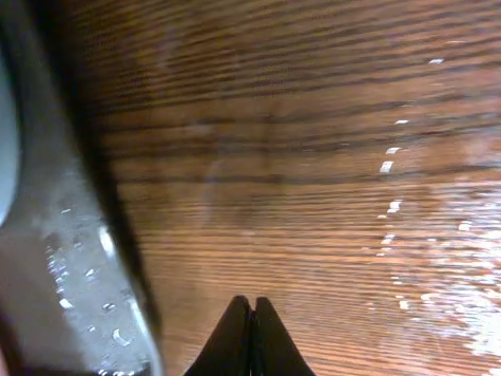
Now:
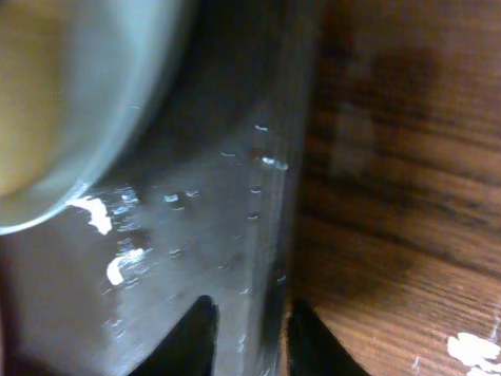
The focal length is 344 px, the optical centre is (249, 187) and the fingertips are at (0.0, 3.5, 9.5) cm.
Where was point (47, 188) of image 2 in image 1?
out of view
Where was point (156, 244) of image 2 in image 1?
[64, 240]
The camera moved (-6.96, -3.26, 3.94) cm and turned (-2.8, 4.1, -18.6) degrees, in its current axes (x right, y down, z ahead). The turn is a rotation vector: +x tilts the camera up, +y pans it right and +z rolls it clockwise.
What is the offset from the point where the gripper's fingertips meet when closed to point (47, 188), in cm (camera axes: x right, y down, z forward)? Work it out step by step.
Same point in image 1: out of view, so can't triangulate
Estimated depth ~ 11.4 cm
Right of the camera = (x - centre x) * depth / focal length = (47 - 249) * 11.4 / 344 = -6.7 cm
Down from the camera = (y - centre y) * depth / focal length = (188 - 187) * 11.4 / 344 = 0.0 cm
From the fingertips = (right, down, depth) - fingertips = (-6.7, 0.0, 11.4) - (0.0, 3.5, 9.5) = (-6.7, -3.5, 1.9) cm
Between the fingers? no
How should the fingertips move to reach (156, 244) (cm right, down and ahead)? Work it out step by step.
Same point in image 1: (64, 240)
Lens distortion: small
Without the rotation = (64, 240) rotated by (2.8, -4.1, 18.6) degrees = (27, 157)
Parallax in x = 27 - 156 = -129 px
Pixels from centre = 27 - 249 = -222 px
Depth = (focal length * move right - pixels from centre * move ahead) / parallax = (344 * (-6.96) - (-222) * 3.94) / (-129) = (-2394.24 - (-874.68)) / (-129) = -1519.56 / (-129) = 11.8 cm
Right of the camera = (x - centre x) * depth / focal length = (156 - 249) * 11.8 / 344 = -3.2 cm
Down from the camera = (y - centre y) * depth / focal length = (244 - 187) * 11.8 / 344 = 2.0 cm
From the fingertips = (right, down, depth) - fingertips = (-3.2, 2.0, 11.8) - (0.0, 3.5, 9.5) = (-3.2, -1.5, 2.3) cm
Between the fingers? no
